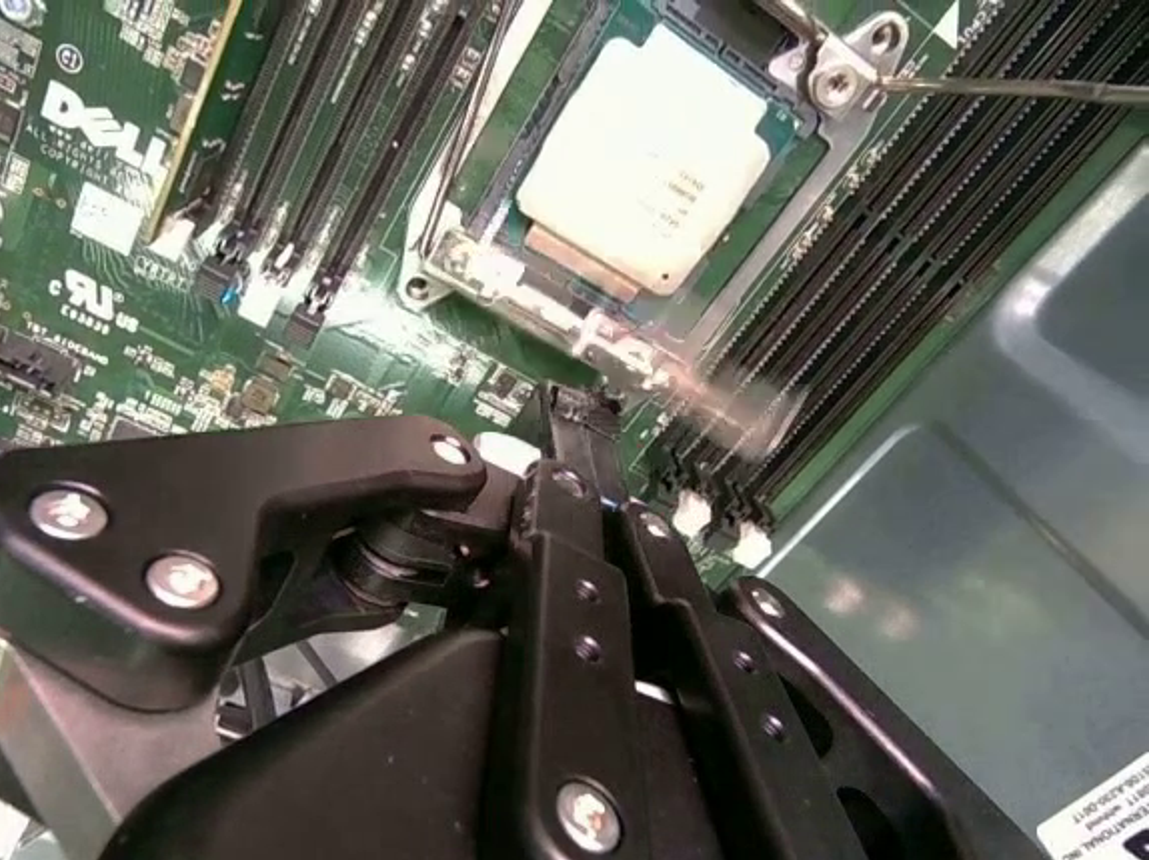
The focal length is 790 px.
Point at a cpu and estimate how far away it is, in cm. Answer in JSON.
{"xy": [653, 163], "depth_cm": 16.3}
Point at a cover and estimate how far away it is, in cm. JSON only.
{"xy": [605, 349], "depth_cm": 18.7}
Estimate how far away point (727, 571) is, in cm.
23.2
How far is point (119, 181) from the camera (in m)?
0.169
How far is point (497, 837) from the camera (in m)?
0.062
